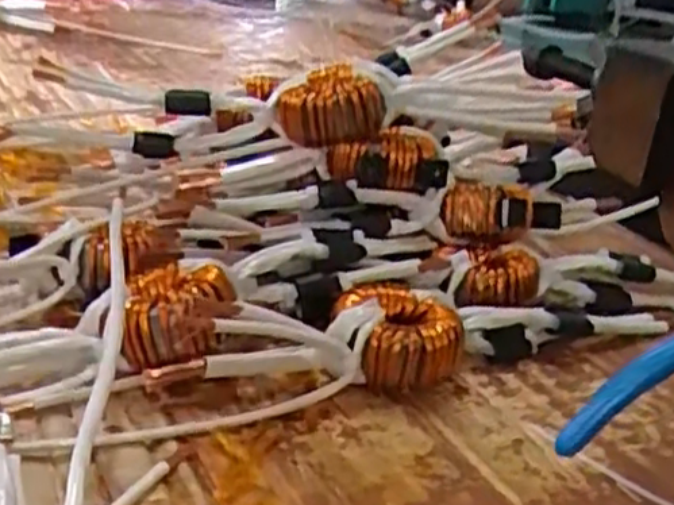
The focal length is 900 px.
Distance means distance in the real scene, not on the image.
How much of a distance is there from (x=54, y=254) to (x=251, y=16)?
1.212 m

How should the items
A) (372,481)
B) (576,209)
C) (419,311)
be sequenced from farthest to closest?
(576,209) → (419,311) → (372,481)

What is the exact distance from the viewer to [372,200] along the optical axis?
0.638 meters

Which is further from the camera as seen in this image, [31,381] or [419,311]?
[419,311]

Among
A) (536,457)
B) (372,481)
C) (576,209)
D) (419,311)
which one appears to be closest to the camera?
(372,481)

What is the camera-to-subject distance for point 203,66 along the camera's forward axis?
54.47 inches

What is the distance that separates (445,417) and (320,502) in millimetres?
116

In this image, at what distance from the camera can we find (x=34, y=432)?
0.464 m

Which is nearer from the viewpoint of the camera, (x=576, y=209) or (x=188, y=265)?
(x=188, y=265)

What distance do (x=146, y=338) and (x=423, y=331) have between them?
0.514 ft

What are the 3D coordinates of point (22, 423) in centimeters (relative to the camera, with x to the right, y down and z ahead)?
(-16.3, 8.8, 46.5)

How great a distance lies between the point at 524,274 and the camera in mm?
641

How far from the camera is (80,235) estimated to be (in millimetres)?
571

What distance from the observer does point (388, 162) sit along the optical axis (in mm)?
642

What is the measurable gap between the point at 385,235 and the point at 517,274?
0.098m

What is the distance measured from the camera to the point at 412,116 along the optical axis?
0.679m

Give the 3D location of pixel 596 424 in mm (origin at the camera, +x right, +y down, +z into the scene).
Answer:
(98, 65, 341)

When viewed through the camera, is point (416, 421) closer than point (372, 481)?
No

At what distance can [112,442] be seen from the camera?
1.508 feet

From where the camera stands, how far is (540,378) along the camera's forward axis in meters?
0.588

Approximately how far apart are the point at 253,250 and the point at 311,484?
0.624 feet

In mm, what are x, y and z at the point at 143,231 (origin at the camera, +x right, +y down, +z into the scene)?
(-125, -14, 584)

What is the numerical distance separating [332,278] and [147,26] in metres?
1.046
